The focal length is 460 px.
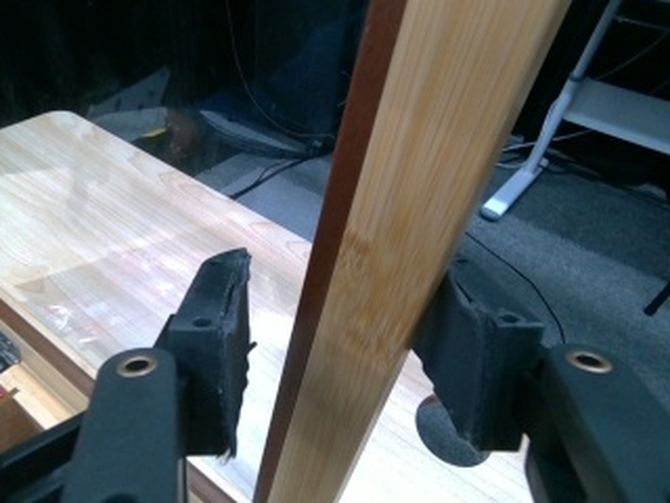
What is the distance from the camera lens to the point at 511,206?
1.647 metres

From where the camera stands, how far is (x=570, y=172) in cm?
188.9

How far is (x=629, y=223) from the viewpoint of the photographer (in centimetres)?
168.0

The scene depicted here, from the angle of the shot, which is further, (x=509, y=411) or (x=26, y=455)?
(x=509, y=411)

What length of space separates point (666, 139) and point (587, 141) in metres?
0.345

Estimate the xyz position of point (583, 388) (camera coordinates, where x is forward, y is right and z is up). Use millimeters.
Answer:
(65, 34, -19)

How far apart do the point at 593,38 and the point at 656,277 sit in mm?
754

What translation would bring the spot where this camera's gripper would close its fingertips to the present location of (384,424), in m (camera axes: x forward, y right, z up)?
(0.183, 0.032, -0.105)

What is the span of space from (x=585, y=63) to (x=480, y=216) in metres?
0.570

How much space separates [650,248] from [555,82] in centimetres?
67.4

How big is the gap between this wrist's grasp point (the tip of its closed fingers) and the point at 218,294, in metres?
0.037

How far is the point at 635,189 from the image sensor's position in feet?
6.079

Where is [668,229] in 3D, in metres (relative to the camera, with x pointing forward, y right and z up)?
(1.683, 1.156, 0.076)

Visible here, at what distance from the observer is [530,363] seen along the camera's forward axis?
7.6 cm

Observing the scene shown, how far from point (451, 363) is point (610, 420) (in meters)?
0.028

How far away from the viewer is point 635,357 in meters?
1.232

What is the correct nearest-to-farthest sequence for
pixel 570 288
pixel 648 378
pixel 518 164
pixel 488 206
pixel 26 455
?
pixel 26 455, pixel 648 378, pixel 570 288, pixel 488 206, pixel 518 164

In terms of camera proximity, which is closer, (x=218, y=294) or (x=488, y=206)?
(x=218, y=294)

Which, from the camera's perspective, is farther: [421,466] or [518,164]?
[518,164]

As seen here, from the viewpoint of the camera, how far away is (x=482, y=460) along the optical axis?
0.289 meters

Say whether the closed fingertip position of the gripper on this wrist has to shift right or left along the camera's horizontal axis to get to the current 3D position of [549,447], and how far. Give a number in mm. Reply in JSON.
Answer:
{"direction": "right", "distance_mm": 33}

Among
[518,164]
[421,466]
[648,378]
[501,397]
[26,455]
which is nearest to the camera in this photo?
[26,455]

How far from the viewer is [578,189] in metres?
1.800

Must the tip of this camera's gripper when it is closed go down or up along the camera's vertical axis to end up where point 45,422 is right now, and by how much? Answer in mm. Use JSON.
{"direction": "down", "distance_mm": 69}

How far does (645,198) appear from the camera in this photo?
182.1 centimetres

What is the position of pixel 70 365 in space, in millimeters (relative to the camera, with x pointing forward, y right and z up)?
(197, -121, -52)

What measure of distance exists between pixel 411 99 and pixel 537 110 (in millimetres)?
2038
